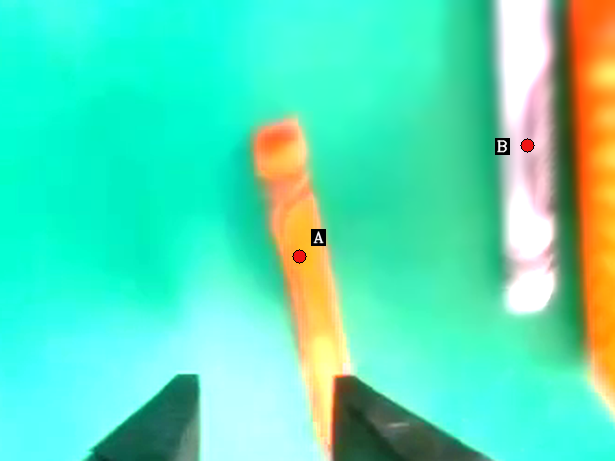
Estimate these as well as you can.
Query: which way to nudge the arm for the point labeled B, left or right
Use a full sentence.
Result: The side of the gripper that the point labeled B is on is the right.
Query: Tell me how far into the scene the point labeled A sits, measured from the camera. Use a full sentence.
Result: The point labeled A is at a depth of 12.5 centimeters.
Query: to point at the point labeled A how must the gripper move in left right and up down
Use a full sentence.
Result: For a straight-on approach to the point labeled A, shift the end effector 0.6 centimeters to the right and 2.2 centimeters up.
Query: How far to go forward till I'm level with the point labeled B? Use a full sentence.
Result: Along the tool axis, the point labeled B sits beyond the tool tip by 2.2 centimeters.
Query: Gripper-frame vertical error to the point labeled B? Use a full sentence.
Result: The up/down move of the end effector in its own frame that lines it up with the point labeled B is 4.4 centimeters up.
